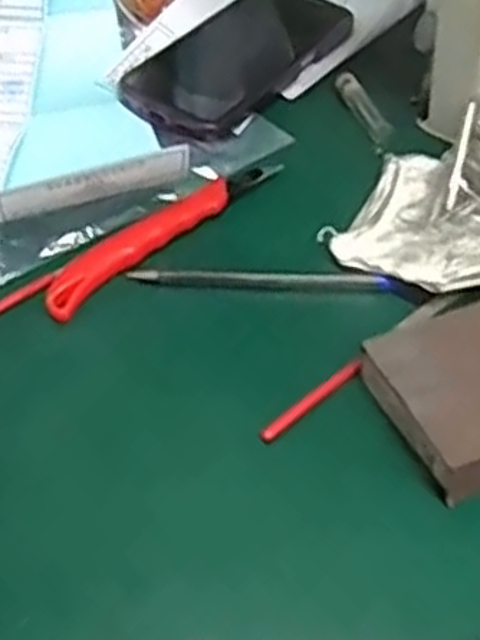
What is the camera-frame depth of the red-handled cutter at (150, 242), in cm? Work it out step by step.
Edges: (49, 315), (259, 167)
Physical size across the view ≈ 13.3 cm
Size in the image = √((259 - 49)² + (315 - 167)²) = 257 px
Focal length ≈ 940 px
Distance = focal length · physical size / size in the image = 940 · 13.3 / 257 = 48.6 cm
